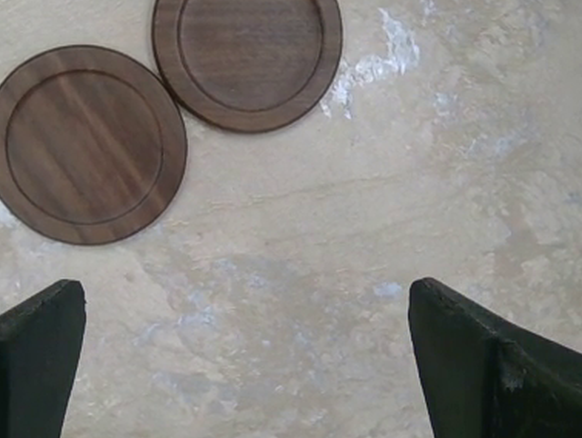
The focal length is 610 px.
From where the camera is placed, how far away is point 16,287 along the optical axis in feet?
0.902

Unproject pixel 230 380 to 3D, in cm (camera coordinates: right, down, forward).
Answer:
(-3.2, 8.3, 31.1)

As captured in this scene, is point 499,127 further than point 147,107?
Yes

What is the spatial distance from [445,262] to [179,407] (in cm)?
16.1

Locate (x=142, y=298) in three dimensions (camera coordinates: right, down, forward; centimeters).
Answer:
(-7.3, 3.9, 29.2)

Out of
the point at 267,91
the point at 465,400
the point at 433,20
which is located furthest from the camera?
the point at 433,20

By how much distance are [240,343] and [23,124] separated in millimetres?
148

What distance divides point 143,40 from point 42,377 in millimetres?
194

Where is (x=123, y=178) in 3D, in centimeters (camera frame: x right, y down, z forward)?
(-7.7, -1.9, 27.5)

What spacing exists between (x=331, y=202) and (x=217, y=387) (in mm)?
112

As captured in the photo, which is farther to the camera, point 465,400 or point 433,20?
point 433,20

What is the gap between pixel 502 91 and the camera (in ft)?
1.067

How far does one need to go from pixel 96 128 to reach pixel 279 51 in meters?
0.092

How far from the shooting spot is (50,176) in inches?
10.48

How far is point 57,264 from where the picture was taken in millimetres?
278

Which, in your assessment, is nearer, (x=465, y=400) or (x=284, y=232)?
(x=465, y=400)

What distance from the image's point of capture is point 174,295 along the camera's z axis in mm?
296

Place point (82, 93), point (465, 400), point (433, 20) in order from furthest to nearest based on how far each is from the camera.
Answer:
point (433, 20) → point (82, 93) → point (465, 400)

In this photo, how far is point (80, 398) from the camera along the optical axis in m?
0.292

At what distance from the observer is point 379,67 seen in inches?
12.01

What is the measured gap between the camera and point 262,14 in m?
0.280

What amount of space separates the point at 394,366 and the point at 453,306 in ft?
0.733

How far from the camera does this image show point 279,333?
31.4cm
